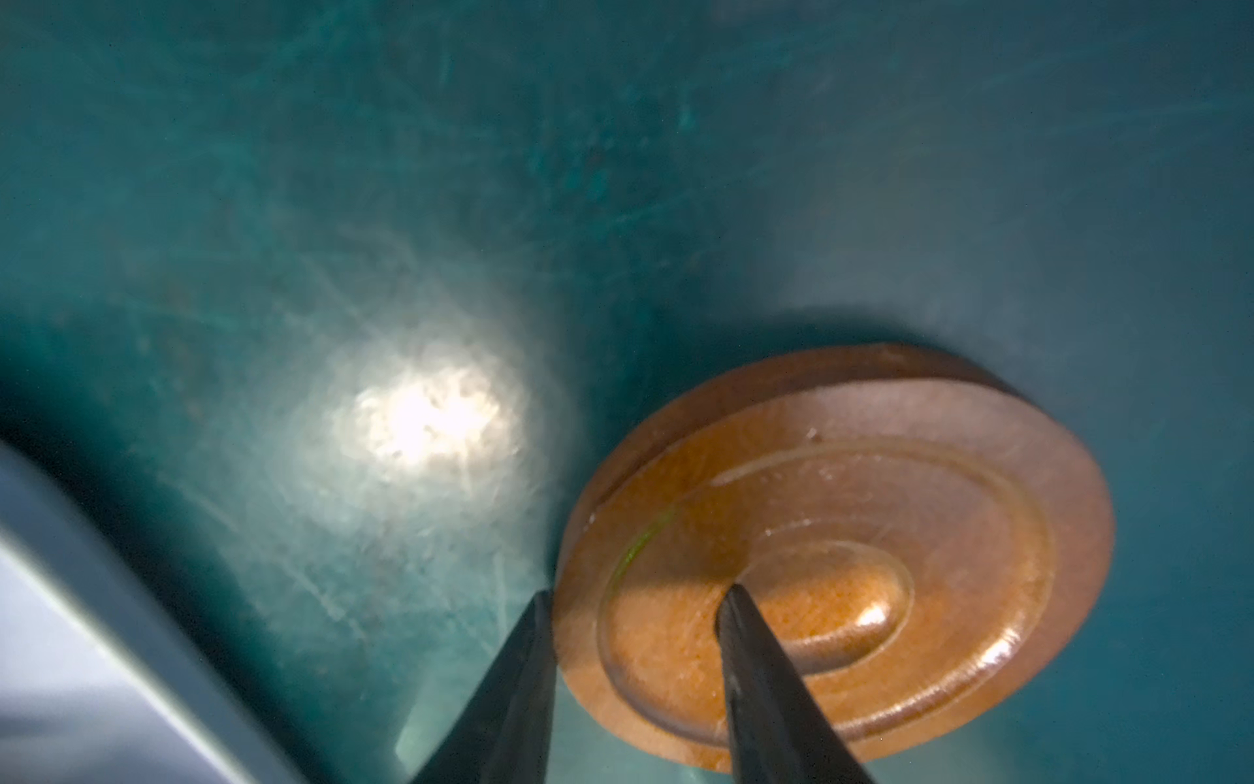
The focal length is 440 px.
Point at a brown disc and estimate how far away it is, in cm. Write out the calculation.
Position in the image: (855, 480)
Opposite edges: (558, 576), (1112, 534)
Apparent span = sqrt((1112 - 558)^2 + (576 - 534)^2) = 556 px
Physical span ≈ 10.1 cm
Distance from the camera = focal length * physical span / apparent span = 440 * 10.1 / 556 = 8.0 cm
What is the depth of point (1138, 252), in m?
0.07
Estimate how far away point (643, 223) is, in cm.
6.6
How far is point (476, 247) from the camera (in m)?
0.07
